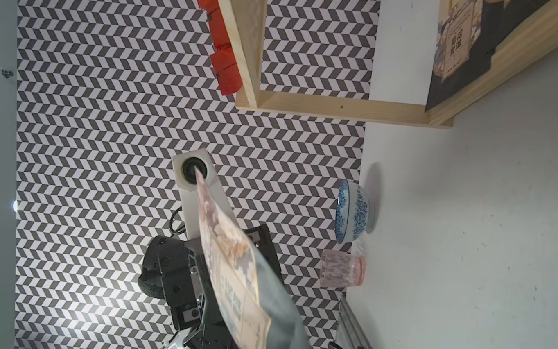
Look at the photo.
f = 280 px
- Let me know whether pixel 91,146 is farther from the camera than 100cm. True or false?
- False.
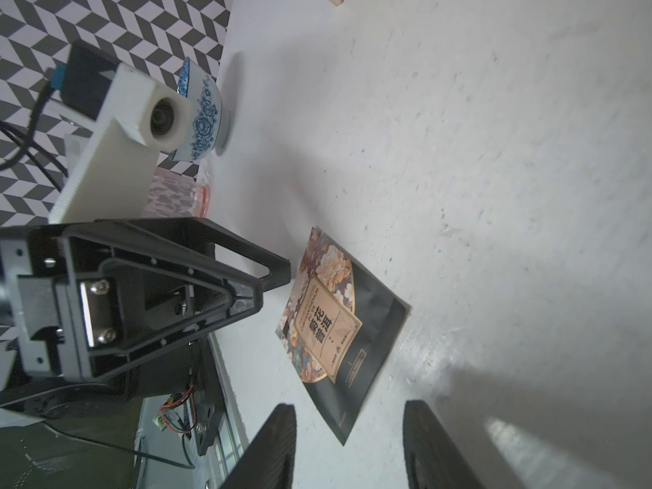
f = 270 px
- Let me know whether pixel 354,461 is farther from the camera than 5cm. True or false?
- True.
